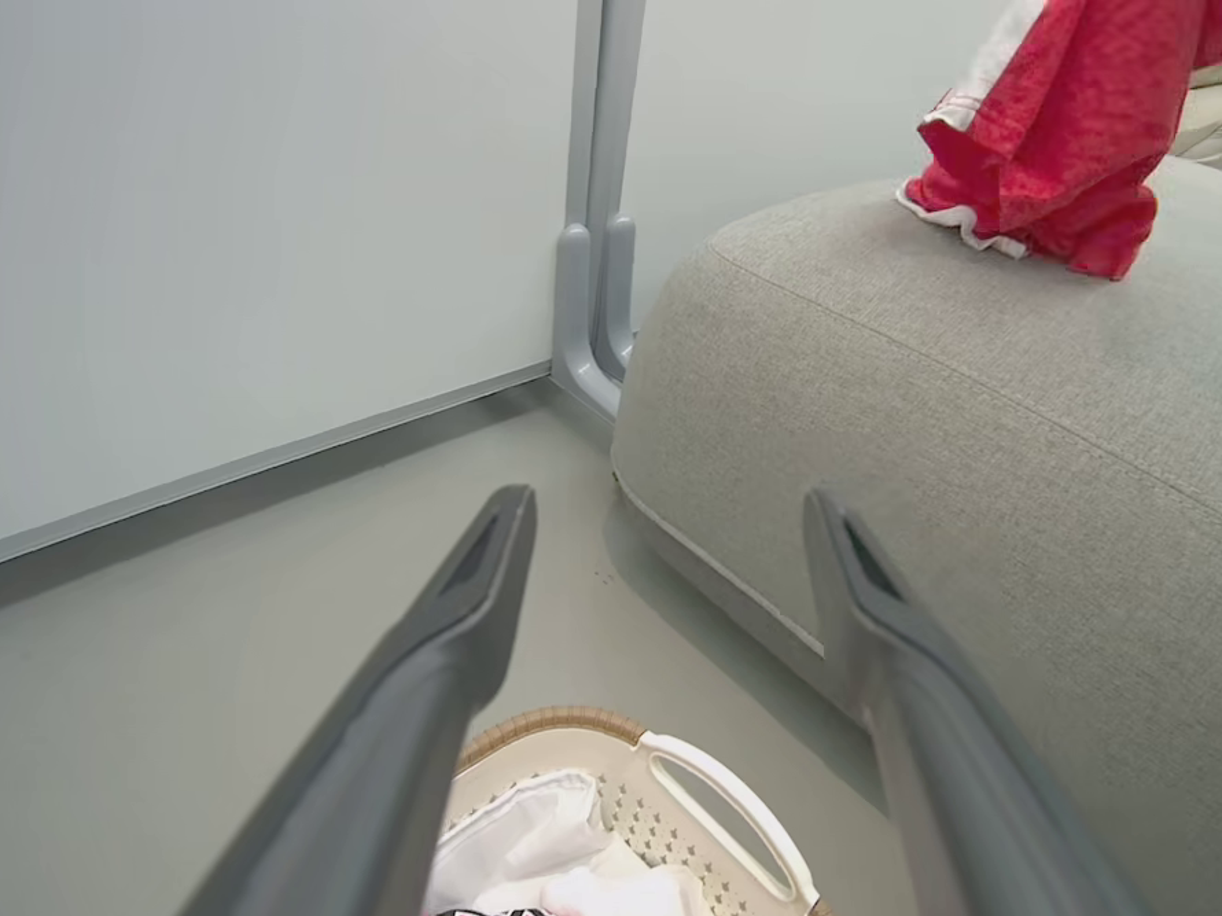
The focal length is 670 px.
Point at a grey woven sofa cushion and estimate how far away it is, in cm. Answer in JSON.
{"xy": [1176, 468], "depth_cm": 31.9}
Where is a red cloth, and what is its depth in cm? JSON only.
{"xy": [1048, 132], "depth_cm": 37.1}
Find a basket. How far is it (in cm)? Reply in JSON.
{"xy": [589, 739], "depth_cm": 36.6}
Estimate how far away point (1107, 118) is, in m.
0.353
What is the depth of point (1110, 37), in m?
0.348
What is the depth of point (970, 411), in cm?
36.3
